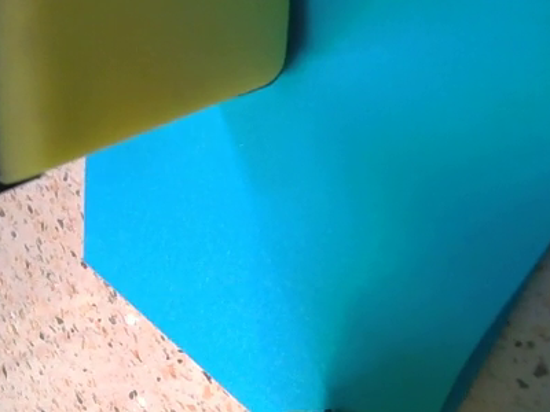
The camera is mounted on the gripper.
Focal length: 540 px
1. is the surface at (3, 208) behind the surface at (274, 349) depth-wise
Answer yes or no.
yes
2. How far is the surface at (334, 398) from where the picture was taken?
roughly 88 mm
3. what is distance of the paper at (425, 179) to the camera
roughly 67 mm
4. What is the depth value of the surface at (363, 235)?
roughly 76 mm
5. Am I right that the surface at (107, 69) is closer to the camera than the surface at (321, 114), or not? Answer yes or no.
yes
